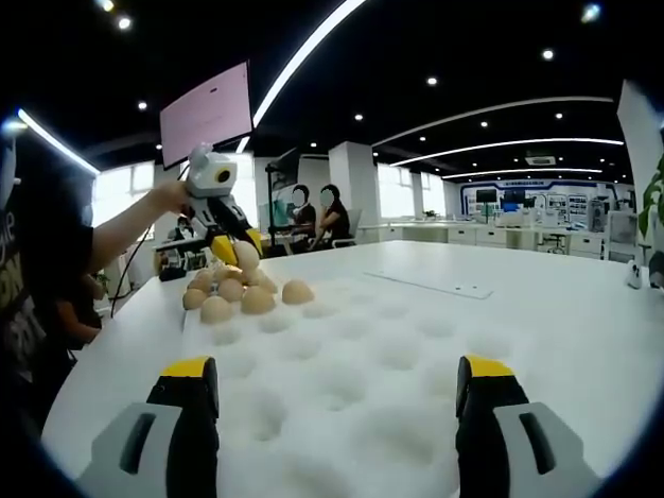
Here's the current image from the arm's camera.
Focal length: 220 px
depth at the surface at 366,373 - 126 mm
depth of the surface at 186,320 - 206 mm
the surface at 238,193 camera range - 4553 mm
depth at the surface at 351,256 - 791 mm
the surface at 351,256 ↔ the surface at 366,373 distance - 669 mm
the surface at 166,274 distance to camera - 593 mm
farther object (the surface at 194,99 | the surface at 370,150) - the surface at 370,150
